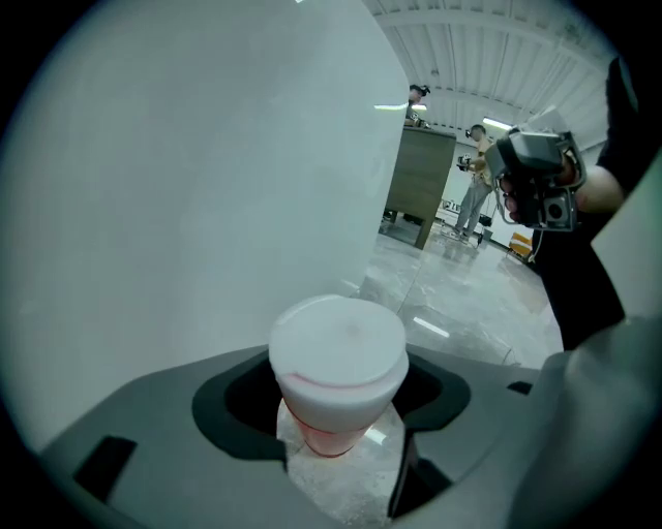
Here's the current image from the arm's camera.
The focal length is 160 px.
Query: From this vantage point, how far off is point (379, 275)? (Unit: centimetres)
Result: 56.8 centimetres
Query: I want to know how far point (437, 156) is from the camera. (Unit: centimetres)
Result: 72.5 centimetres
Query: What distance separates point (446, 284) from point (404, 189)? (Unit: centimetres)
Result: 65.7 centimetres
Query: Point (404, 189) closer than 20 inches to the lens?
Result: Nope
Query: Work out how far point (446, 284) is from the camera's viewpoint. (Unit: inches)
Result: 23.4 inches
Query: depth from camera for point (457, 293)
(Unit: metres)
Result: 0.542 metres
